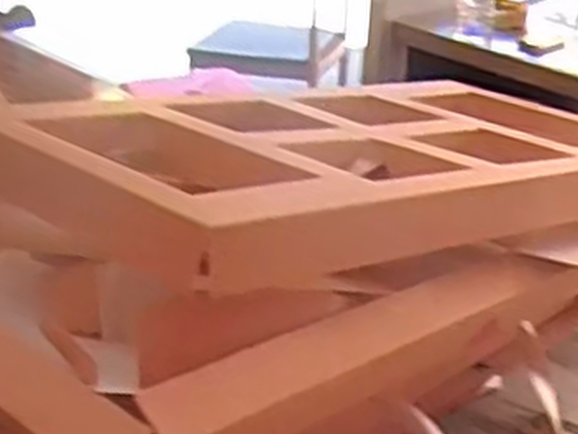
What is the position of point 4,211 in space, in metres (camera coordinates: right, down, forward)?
(-0.171, -0.003, 0.652)

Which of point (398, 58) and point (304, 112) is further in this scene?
point (398, 58)

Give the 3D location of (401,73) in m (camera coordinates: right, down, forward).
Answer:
(0.178, -0.228, 1.646)

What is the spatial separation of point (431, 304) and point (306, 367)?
102 mm

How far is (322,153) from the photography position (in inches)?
26.58

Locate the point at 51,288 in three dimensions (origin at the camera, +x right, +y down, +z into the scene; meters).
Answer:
(-0.137, 0.042, 0.622)

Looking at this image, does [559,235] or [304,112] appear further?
[304,112]

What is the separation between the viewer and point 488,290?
621mm

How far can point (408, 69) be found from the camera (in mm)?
1645

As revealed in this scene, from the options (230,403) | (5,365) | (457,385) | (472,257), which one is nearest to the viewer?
(230,403)

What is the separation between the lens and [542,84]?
1.45 m

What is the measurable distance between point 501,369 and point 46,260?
0.41 metres

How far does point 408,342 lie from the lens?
21.98 inches

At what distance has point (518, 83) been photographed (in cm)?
147.6

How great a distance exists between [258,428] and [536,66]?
3.553 ft

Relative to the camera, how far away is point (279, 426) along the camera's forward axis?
506 millimetres

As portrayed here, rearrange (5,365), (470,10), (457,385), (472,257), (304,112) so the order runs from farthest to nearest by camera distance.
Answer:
(470,10), (457,385), (304,112), (472,257), (5,365)

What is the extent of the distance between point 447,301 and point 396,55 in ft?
3.57

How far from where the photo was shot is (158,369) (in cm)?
49.6

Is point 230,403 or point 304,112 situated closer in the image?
point 230,403

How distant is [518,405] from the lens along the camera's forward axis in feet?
2.69

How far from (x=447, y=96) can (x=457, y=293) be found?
0.32 m

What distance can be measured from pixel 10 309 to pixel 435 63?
113.5 centimetres
